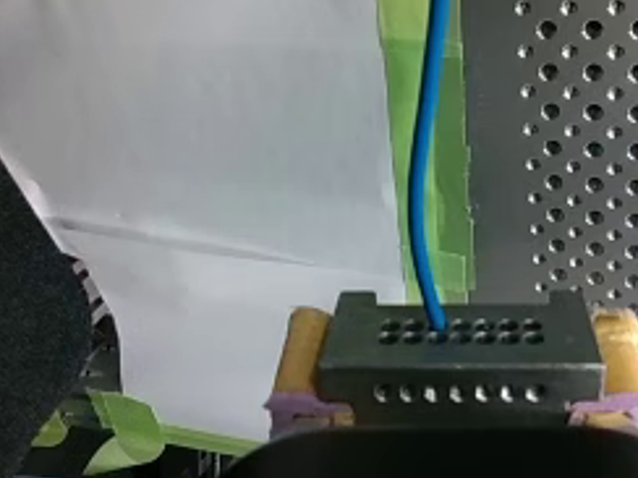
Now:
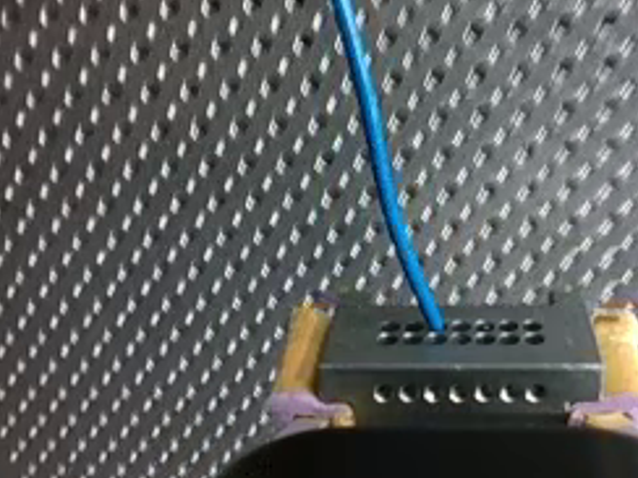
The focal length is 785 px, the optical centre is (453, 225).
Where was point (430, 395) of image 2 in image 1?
moved
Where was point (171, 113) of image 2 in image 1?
out of view
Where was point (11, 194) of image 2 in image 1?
out of view
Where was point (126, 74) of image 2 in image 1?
out of view
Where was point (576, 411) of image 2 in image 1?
moved
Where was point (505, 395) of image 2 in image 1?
moved
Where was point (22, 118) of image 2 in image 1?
out of view
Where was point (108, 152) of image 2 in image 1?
out of view
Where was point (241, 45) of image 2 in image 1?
out of view
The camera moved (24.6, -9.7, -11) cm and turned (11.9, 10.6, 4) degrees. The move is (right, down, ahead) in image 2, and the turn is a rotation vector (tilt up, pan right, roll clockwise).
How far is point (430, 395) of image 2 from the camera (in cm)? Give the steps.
Same point in image 1: it moved, so can't triangulate
Depth by eye: about 11.6 cm
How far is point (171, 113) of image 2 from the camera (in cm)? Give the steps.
Same point in image 1: out of view, so can't triangulate
Depth by eye: about 39.1 cm
